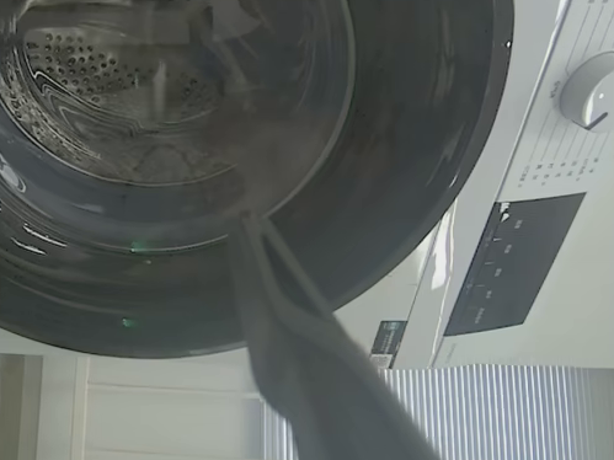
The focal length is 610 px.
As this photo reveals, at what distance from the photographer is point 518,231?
0.595 m

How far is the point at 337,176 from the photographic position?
0.490 metres

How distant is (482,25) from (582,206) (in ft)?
0.829

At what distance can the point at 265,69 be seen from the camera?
1.545ft

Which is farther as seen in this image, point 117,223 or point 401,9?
point 117,223

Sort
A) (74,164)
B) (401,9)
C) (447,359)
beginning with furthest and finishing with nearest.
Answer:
1. (447,359)
2. (74,164)
3. (401,9)

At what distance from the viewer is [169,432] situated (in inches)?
77.13

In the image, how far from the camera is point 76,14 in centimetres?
43.2

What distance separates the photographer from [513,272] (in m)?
0.627

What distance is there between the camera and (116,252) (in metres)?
0.510

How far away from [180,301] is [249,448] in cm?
157.3

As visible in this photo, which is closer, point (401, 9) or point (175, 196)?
point (401, 9)

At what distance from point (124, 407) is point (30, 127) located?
5.517 ft

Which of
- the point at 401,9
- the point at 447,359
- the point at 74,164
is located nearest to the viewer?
the point at 401,9

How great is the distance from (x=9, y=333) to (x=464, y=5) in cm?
47.7

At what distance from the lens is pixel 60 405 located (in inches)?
76.68

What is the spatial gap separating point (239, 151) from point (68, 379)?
1.728 meters

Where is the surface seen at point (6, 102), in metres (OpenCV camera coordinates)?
(-0.246, -0.106, 0.456)

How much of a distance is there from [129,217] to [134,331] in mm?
103

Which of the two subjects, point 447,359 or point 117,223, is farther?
point 447,359

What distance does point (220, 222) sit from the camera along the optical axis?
522mm

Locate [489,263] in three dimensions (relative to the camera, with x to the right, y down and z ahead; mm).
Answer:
(156, 29, 607)

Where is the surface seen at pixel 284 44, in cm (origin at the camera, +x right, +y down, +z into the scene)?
(-1.7, -13.9, 45.9)
